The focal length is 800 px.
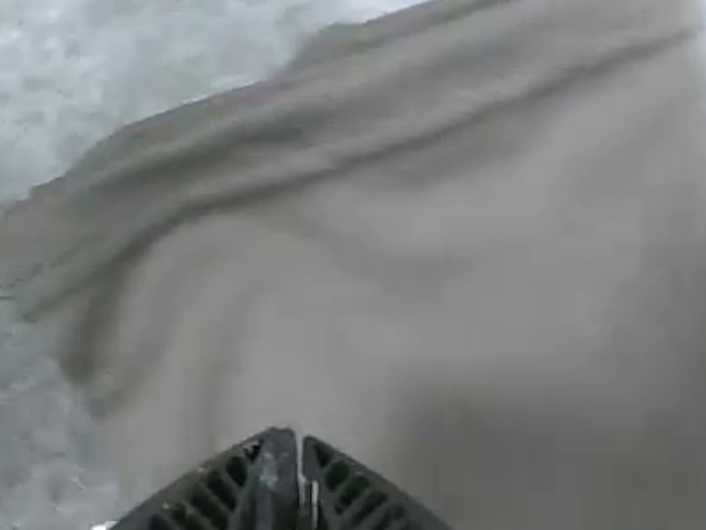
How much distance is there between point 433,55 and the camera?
20.3 cm

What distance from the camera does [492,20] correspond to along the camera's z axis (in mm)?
205

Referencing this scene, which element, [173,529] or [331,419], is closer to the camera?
[173,529]

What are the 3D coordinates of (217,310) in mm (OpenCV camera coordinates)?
(-32, 11, 190)

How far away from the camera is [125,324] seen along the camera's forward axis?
18.5 cm

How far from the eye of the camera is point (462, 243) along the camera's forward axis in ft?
0.684

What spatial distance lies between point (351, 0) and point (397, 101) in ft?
0.086

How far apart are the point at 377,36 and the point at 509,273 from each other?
69 mm

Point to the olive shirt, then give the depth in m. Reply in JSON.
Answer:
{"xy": [472, 287], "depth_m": 0.209}

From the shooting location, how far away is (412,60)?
7.96 inches

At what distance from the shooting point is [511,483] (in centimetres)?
21.2

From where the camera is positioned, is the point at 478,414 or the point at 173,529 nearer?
the point at 173,529

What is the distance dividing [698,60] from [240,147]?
0.120 m

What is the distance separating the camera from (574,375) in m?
0.213

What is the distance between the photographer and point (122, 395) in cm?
18.7

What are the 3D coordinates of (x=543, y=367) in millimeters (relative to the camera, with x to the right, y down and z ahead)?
(50, 27, 212)

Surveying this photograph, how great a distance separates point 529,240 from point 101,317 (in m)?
0.109
